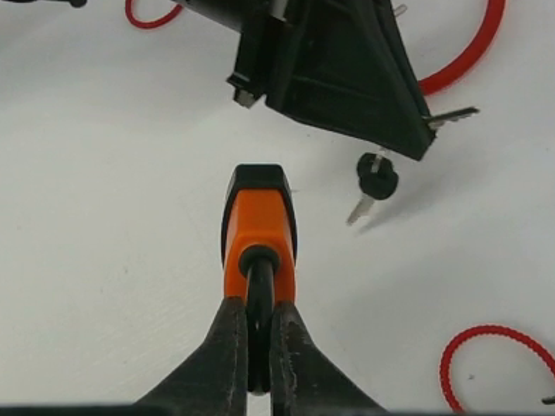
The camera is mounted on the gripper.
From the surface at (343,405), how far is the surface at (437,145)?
34.1 centimeters
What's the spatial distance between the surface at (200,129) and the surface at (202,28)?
10.7 centimeters
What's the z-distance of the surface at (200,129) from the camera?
44.5 centimeters
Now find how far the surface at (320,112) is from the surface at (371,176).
7.1 centimeters
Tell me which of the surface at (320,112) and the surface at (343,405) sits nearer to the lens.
The surface at (343,405)
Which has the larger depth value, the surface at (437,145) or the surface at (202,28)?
The surface at (202,28)
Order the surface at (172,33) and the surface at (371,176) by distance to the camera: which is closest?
The surface at (371,176)
